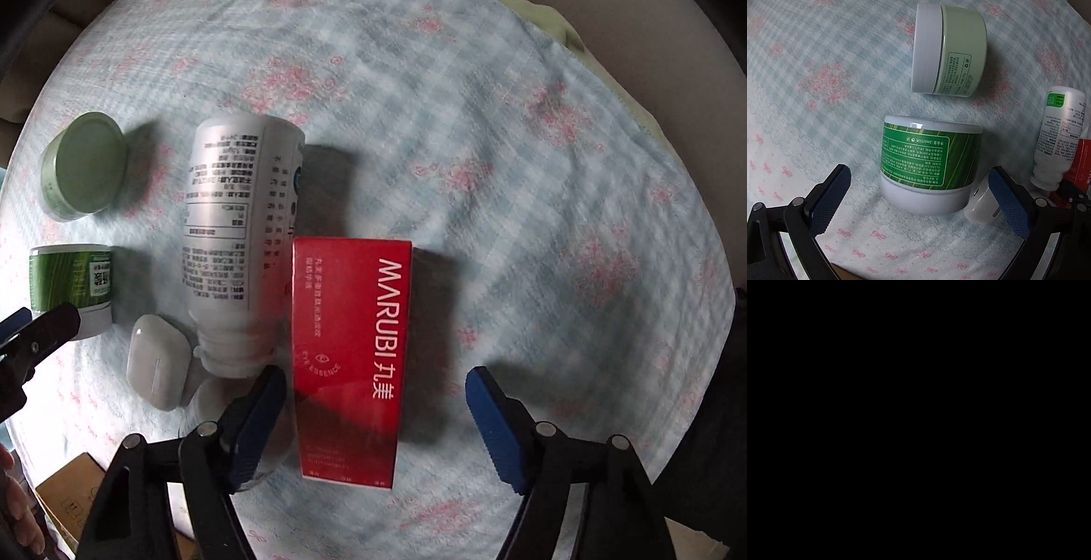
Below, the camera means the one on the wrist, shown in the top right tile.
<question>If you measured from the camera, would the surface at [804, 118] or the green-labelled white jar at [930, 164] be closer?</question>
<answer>I'd say the green-labelled white jar at [930, 164].</answer>
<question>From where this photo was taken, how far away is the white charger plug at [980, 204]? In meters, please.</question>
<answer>The white charger plug at [980, 204] sits about 0.141 m away.</answer>
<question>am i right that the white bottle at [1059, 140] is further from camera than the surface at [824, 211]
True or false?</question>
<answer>True</answer>
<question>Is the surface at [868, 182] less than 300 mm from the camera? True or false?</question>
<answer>True</answer>
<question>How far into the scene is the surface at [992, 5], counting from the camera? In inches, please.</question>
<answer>Estimated at 4.6 in.</answer>
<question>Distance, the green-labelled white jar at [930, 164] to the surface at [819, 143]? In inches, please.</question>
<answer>approx 3.9 in</answer>
